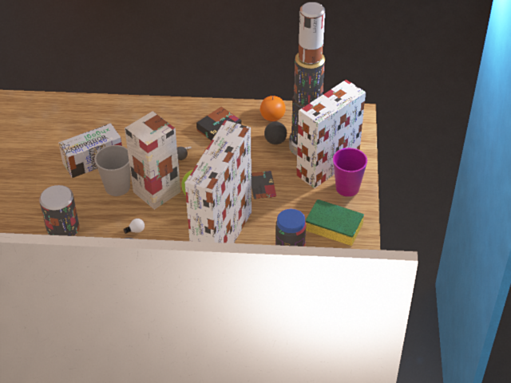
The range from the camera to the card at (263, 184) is 2.32 m.
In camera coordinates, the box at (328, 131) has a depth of 2.21 m.
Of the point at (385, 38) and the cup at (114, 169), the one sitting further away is the point at (385, 38).
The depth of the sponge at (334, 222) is 2.19 m.
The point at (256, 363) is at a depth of 1.81 m.
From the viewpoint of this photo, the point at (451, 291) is 2.72 m away.
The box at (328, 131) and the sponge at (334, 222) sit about 0.21 m from each other.
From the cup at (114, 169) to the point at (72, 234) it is 0.17 m.
